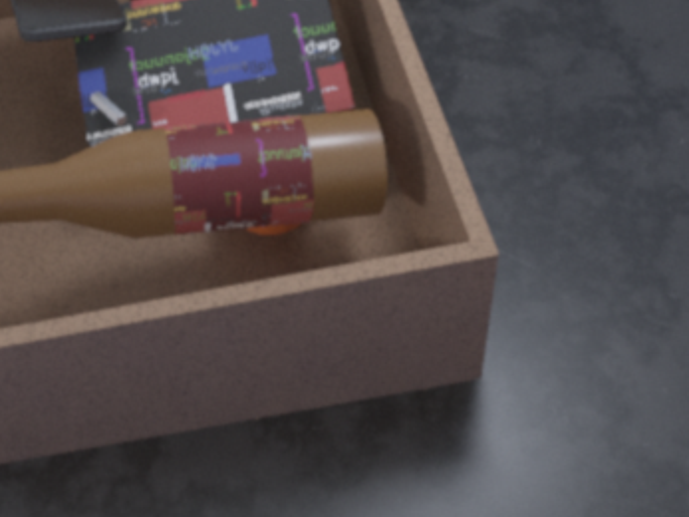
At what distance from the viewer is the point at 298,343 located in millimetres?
498

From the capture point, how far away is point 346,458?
542mm

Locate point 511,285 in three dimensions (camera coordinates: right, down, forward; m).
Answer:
(0.096, 0.015, 0.601)

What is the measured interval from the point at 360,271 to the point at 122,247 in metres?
0.218

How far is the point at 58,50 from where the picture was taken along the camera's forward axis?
0.732 metres

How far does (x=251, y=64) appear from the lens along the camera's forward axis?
0.604 meters

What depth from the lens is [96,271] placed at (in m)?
0.611

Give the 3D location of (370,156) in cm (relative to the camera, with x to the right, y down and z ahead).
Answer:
(1.3, -5.5, 52.5)

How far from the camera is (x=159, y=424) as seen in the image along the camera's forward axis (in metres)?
0.540

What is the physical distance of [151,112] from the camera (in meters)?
0.594

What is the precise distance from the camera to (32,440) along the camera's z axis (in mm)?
527

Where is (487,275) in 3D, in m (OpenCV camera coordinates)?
(0.066, 0.007, 0.481)

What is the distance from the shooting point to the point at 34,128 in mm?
685
